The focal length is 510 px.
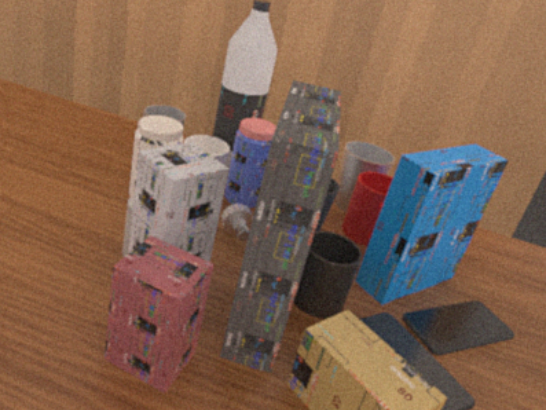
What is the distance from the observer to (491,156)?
731 millimetres

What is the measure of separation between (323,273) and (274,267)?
0.479 ft

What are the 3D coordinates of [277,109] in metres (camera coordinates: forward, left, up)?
(1.247, -0.009, 0.234)

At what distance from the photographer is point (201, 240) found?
1.917ft

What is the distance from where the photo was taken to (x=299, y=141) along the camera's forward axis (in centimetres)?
45.7

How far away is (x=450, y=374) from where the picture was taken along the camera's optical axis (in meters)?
0.642

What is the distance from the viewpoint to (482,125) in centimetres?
115.3

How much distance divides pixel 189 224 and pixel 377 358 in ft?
0.763

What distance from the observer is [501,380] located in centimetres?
66.8

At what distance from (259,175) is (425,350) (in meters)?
0.351

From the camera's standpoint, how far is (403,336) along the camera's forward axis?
2.231ft

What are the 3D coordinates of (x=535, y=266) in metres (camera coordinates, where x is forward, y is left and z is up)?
(0.926, -0.441, -0.101)

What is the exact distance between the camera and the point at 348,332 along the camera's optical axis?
549 mm

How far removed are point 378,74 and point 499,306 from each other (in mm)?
569

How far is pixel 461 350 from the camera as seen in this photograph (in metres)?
0.692

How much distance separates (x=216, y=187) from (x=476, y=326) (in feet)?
1.368

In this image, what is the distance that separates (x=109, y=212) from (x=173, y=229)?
27.2 centimetres

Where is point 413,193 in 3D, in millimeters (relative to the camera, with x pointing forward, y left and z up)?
(662, -174, 16)
